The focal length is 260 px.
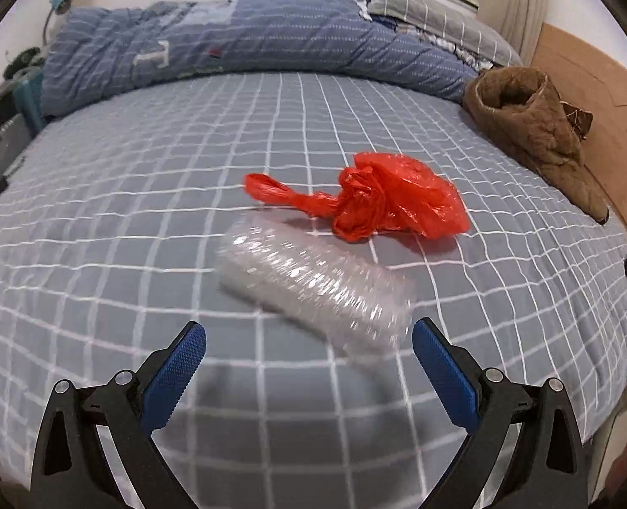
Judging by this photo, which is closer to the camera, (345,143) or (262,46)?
(345,143)

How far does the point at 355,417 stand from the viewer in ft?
0.465

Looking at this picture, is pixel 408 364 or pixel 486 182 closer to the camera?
pixel 408 364

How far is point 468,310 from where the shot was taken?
0.197m

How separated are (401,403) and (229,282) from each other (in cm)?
14.6

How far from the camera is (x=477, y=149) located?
0.428m

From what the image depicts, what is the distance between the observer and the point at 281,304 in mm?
161

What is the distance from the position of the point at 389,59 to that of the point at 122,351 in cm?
83.6

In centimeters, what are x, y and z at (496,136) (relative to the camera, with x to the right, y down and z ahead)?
(44.4, -28.4, 45.8)

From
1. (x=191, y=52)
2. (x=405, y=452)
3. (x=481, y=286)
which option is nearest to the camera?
(x=405, y=452)

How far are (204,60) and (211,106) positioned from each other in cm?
27.6

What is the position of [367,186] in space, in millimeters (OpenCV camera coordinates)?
(45, -56, 206)

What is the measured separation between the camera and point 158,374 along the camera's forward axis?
0.219ft

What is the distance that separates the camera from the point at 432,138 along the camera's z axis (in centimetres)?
42.3

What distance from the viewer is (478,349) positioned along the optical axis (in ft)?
0.570

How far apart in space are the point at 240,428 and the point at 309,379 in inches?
2.25

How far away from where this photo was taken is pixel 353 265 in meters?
0.167

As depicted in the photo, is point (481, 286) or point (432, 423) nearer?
point (432, 423)

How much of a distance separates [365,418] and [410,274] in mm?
127

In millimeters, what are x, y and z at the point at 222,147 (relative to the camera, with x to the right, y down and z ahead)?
(-127, -152, 326)

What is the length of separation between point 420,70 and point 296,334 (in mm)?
797

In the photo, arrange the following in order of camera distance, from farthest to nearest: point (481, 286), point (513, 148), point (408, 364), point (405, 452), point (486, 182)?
point (513, 148), point (486, 182), point (481, 286), point (408, 364), point (405, 452)

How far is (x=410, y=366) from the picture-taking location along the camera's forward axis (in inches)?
6.56
